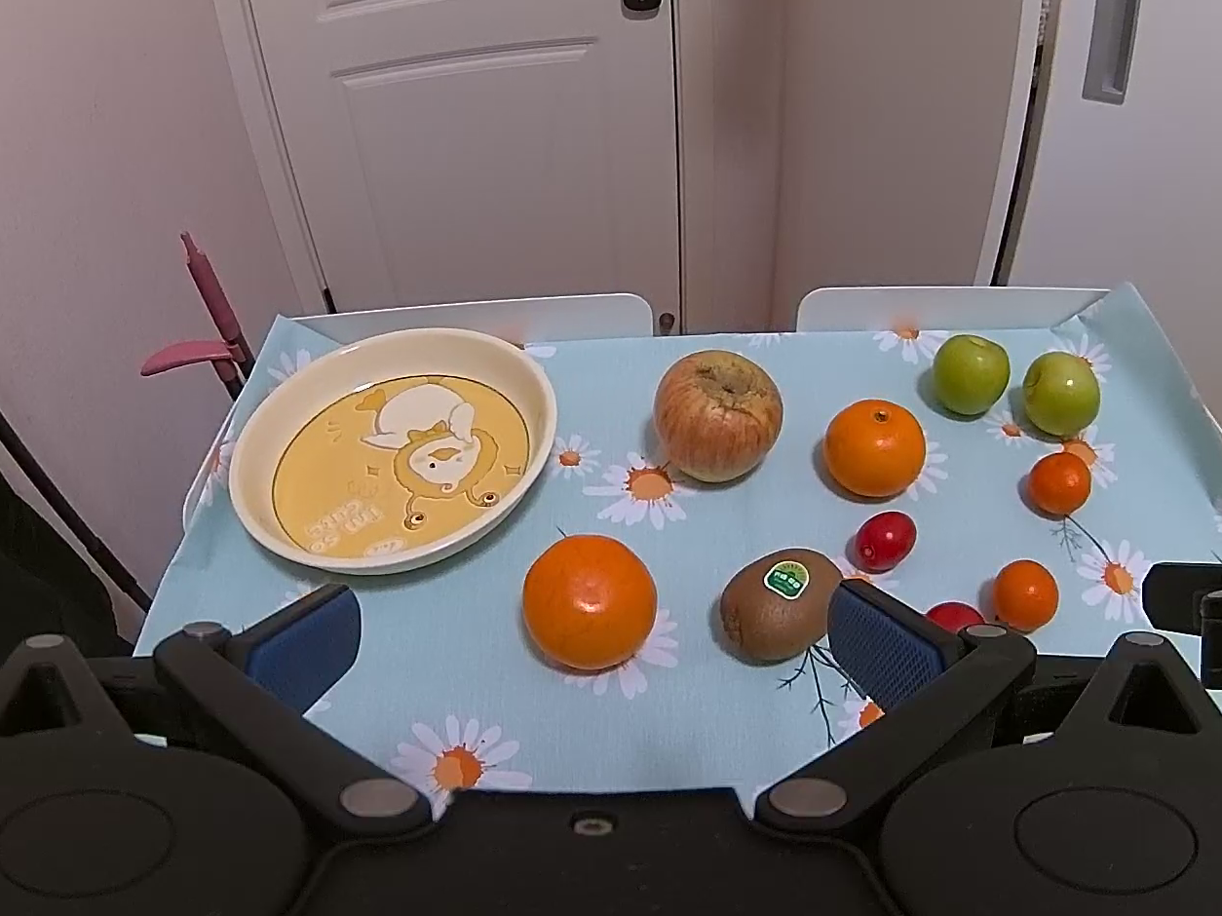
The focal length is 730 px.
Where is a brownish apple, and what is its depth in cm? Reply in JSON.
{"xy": [719, 405], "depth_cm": 37.1}
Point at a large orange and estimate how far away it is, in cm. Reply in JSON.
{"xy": [590, 599], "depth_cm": 30.5}
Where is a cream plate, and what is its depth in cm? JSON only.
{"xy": [395, 449], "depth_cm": 44.1}
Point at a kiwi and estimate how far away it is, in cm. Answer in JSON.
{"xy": [774, 608], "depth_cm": 30.4}
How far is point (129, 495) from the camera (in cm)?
89.9
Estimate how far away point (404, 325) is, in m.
0.501
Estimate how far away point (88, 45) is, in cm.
73.3
